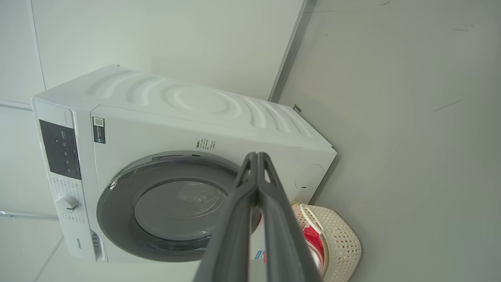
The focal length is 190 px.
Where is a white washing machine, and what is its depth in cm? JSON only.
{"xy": [148, 136], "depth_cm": 48.2}
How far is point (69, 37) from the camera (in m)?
0.848
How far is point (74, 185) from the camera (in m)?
0.488
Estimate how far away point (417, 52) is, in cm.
47.3
